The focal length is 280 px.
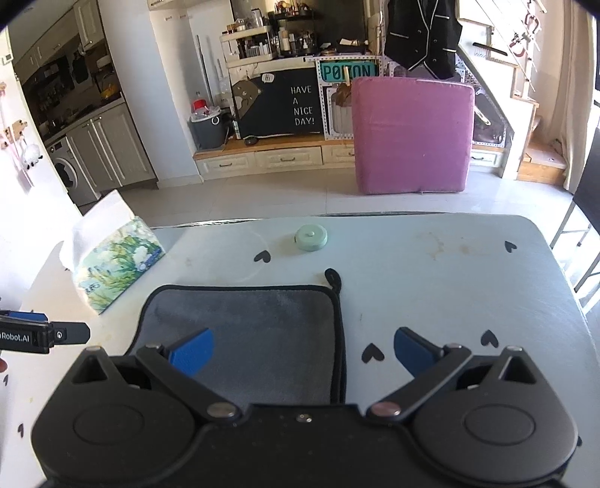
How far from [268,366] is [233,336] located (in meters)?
0.066

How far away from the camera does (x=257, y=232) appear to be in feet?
1.578

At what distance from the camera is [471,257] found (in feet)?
1.264

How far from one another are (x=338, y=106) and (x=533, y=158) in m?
1.645

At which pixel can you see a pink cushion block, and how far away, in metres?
(412,135), 1.439 metres

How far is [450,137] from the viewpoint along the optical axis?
4.669ft

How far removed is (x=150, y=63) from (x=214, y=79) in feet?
2.095

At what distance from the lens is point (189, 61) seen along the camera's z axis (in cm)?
164.1

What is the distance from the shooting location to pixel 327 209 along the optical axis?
5.499 feet

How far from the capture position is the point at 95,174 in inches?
82.15

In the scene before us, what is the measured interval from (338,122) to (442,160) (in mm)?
728

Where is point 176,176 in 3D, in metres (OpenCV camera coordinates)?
(-1.097, -0.706, 2.105)

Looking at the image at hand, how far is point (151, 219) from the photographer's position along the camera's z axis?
1.892 meters

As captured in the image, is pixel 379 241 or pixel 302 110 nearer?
pixel 379 241

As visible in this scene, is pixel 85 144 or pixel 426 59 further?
pixel 85 144

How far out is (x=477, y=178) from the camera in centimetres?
177.7

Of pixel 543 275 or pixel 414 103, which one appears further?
pixel 414 103

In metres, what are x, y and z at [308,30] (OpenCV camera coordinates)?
(0.020, -1.517, 1.384)
